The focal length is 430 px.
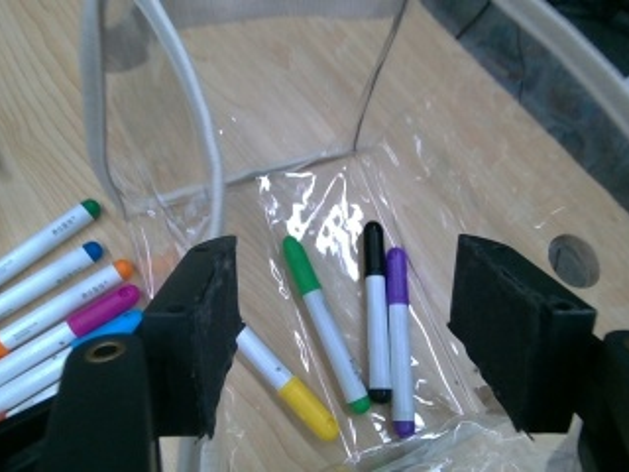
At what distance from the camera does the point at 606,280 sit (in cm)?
36.7

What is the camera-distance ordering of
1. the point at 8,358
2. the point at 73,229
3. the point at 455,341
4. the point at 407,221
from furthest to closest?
the point at 407,221
the point at 455,341
the point at 73,229
the point at 8,358

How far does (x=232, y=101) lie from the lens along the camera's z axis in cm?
38.0

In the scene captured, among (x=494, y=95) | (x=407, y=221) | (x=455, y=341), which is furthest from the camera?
(x=494, y=95)

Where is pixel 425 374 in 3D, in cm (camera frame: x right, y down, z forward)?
(8.1, 10.1, 31.1)

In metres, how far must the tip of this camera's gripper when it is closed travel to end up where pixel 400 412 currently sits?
0.210

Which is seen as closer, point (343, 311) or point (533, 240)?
point (343, 311)

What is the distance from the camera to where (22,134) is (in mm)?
338

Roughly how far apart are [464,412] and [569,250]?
176mm

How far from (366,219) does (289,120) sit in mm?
113

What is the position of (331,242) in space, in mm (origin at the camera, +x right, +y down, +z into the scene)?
(13, 6, 341)

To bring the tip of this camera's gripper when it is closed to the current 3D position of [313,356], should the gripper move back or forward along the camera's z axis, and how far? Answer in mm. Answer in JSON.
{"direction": "forward", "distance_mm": 192}

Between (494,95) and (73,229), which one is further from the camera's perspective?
(494,95)

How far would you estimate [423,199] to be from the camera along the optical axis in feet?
1.215

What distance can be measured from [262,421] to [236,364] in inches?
1.62

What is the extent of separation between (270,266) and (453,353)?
15.2 cm

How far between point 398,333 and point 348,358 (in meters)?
0.040

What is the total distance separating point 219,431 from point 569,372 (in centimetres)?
25.5

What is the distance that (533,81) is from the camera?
53.75 inches

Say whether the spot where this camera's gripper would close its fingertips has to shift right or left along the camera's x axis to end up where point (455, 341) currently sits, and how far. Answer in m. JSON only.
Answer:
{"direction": "right", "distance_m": 0.099}

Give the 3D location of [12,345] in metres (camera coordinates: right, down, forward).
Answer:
(-0.191, 0.069, 0.266)

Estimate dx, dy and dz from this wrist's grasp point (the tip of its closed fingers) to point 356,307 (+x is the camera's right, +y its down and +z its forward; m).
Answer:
(0.024, 0.048, 0.211)

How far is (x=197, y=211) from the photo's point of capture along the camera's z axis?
333 millimetres

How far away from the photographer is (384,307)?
12.31 inches

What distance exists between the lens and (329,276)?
0.330 meters

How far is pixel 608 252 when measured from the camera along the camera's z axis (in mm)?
379
